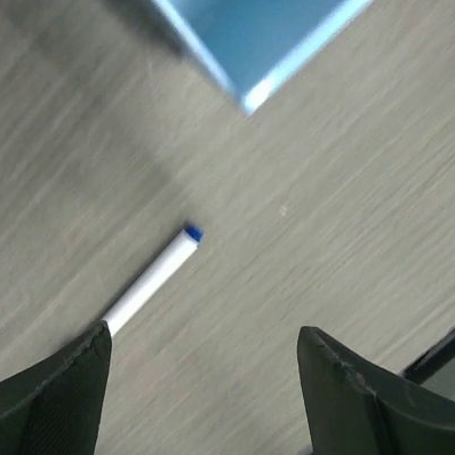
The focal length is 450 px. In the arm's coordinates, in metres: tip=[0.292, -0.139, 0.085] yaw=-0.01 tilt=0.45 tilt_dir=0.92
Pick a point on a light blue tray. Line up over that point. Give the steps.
Light blue tray: pixel (252, 42)
Where the gripper would land: (167, 242)
Gap right in the picture ≈ 0.016 m
Gap up in the picture ≈ 0.085 m
Picture right, in the arm's axes = (cos(yaw), sin(yaw)) = (cos(-0.01), sin(-0.01)) = (1.000, -0.010)
Picture up, in the arm's axes = (-sin(yaw), cos(yaw)) = (0.010, 1.000)
Move = gap right · picture right + gap up · picture up = 0.016 · (1.000, -0.010) + 0.085 · (0.010, 1.000) = (0.017, 0.085) m
New position = tip + move = (0.292, -0.139) + (0.017, 0.085) = (0.309, -0.054) m
Distance to move = √(0.017² + 0.085²) = 0.087 m
Lined up to begin with (within 0.02 m)? 0.087 ≥ 0.02, so no
